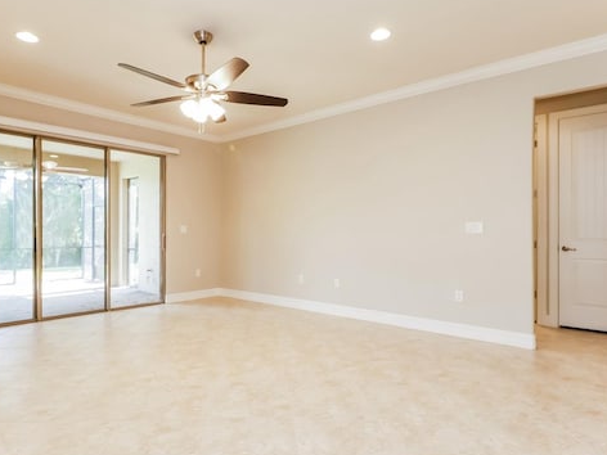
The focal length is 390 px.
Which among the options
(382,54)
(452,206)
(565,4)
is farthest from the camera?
(452,206)

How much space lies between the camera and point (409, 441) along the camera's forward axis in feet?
7.37

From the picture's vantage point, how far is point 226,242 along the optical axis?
274 inches

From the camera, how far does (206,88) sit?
3.10 metres

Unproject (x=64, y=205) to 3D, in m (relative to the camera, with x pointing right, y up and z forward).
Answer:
(-3.33, 0.32, 5.25)

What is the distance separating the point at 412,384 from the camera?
3.06 metres

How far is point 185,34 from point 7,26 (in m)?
1.48

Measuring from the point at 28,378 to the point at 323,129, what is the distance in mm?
4499

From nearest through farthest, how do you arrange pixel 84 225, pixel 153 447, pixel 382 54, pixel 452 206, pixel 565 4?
pixel 153 447
pixel 565 4
pixel 382 54
pixel 452 206
pixel 84 225

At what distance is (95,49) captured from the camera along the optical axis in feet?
11.7

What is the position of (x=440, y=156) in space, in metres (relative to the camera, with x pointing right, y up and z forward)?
(1.56, 0.83, 4.67)

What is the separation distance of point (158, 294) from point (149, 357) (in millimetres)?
2945

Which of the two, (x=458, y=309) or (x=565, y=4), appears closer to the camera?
(x=565, y=4)

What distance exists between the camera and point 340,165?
5.51 metres

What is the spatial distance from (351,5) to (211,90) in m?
1.26

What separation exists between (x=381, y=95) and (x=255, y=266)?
130 inches

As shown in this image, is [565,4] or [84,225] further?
[84,225]

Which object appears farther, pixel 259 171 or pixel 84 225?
pixel 259 171

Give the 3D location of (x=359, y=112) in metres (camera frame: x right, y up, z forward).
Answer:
(0.73, 1.54, 5.32)

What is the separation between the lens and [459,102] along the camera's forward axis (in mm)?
4536

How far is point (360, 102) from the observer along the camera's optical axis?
5236 mm

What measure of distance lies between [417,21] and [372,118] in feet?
6.33

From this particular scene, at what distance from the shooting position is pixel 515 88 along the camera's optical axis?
420 centimetres
